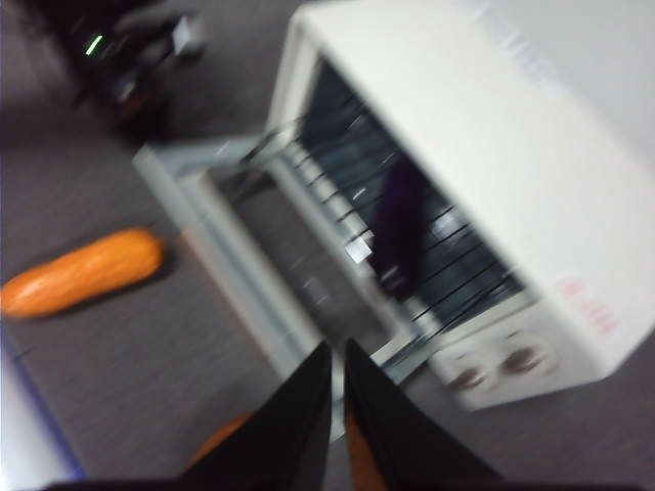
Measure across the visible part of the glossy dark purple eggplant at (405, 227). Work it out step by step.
Real size ≈ 4.9 cm
Edge pixels: (374, 223), (424, 230)
Size in pixels = √((424 - 374)² + (230 - 223)²) = 50 px
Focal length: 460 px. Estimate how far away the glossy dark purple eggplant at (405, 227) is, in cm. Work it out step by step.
Depth = focal length · real size / size in pixels = 460 · 4.9 / 50 = 45.1 cm
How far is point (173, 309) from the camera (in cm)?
43.7
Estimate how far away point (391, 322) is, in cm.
49.9
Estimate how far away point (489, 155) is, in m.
0.360
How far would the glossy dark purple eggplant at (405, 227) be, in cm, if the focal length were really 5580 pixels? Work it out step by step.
Depth = focal length · real size / size in pixels = 5580 · 4.9 / 50 = 546.8 cm
